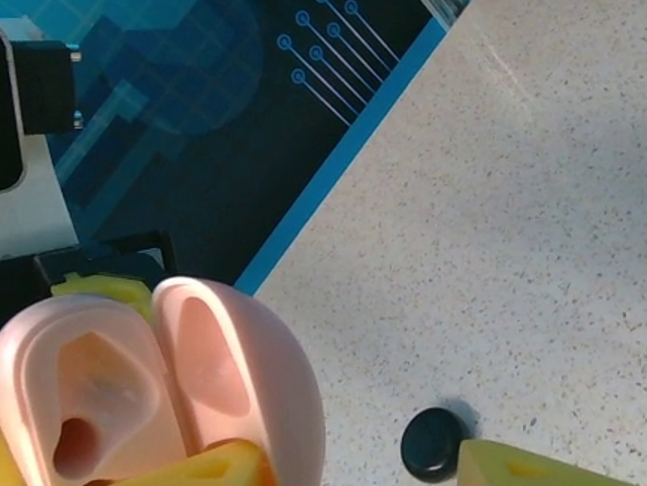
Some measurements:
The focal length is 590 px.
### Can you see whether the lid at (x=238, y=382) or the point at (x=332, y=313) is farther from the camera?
the point at (x=332, y=313)

